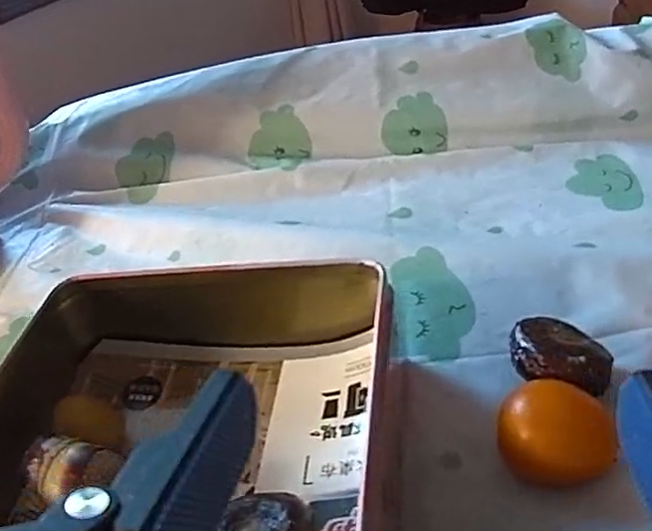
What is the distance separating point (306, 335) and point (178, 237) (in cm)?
13.1

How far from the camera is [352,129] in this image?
1.310ft

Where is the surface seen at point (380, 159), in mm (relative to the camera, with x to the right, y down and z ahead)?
(34, -66, 377)

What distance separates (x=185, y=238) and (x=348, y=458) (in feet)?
0.617

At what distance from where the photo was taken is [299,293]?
0.242m

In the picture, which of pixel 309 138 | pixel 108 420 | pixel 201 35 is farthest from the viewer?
pixel 201 35

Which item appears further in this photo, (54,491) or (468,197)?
(468,197)

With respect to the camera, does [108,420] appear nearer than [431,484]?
No

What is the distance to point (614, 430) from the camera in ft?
0.565

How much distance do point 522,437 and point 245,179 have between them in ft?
0.863

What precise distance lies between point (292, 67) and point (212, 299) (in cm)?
23.3

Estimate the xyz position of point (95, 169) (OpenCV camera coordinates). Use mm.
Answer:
(-169, -65, 415)

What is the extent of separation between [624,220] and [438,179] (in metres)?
0.117

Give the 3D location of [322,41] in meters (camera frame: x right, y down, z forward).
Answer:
(-0.034, -0.877, 2.291)

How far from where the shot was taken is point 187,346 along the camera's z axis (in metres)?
0.270

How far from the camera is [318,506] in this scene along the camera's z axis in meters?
0.191

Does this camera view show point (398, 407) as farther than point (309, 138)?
No

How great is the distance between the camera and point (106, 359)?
0.877 feet

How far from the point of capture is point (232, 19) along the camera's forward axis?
1925 mm

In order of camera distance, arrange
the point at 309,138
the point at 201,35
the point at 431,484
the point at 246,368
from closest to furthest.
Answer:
the point at 431,484 → the point at 246,368 → the point at 309,138 → the point at 201,35

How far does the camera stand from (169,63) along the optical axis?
1.667 m

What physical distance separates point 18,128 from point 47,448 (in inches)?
10.20

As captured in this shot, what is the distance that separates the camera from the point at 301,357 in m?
0.253
